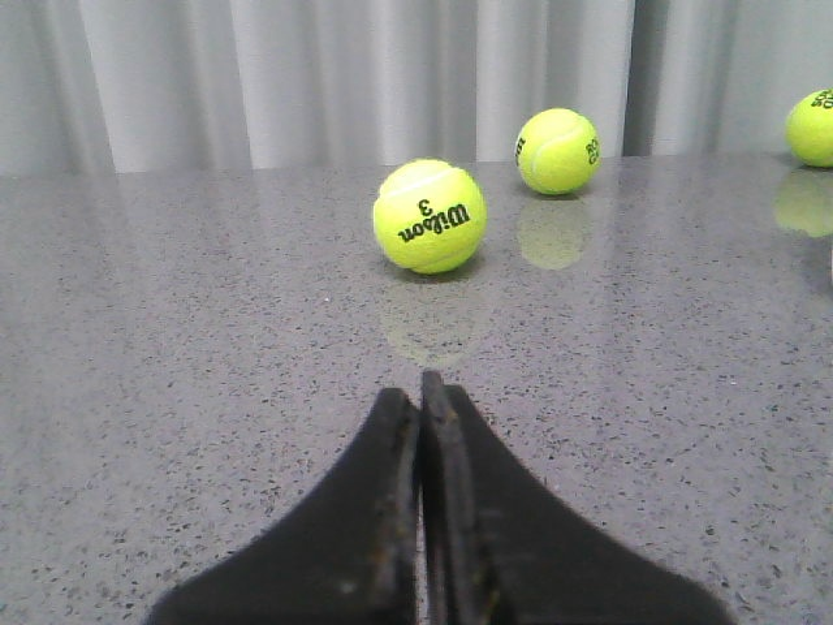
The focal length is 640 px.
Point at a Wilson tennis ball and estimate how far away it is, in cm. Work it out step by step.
Position in the image: (811, 116)
Endpoints: (809, 94), (809, 164)
Size in the image = 164 - 94 = 70 px
Actual size ≈ 5.9 cm
Depth = focal length · actual size / size in the image = 640 · 5.9 / 70 = 53.9 cm
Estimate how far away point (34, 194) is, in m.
0.598
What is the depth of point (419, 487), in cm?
10.8
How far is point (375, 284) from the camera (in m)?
0.376
